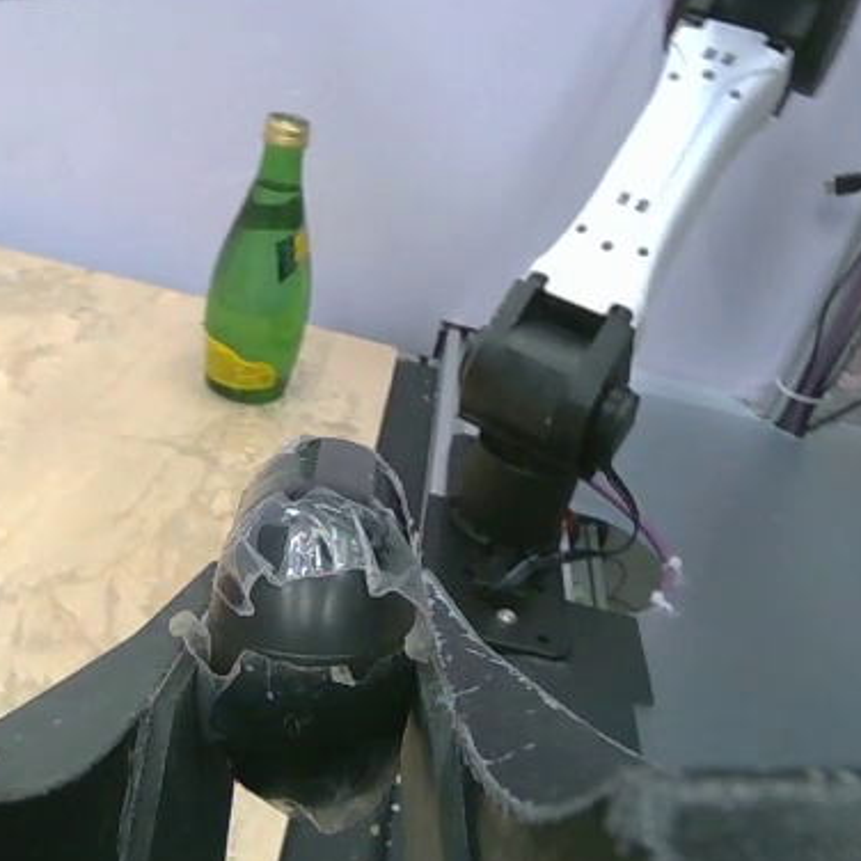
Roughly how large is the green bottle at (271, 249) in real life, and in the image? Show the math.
Physical span ≈ 18.5 cm
Opposite edges: (234, 399), (304, 121)
Span in the image = √((304 - 234)² + (399 - 121)²) = 287 px
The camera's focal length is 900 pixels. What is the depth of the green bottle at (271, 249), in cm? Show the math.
Distance from the camera = focal length × physical span / span in the image = 900 × 18.5 / 287 = 58.0 cm
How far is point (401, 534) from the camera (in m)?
0.121
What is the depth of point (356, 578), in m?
0.101
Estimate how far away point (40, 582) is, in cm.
42.9
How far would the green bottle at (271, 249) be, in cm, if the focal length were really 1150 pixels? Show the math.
Distance from the camera = focal length × physical span / span in the image = 1150 × 18.5 / 287 = 74.1 cm
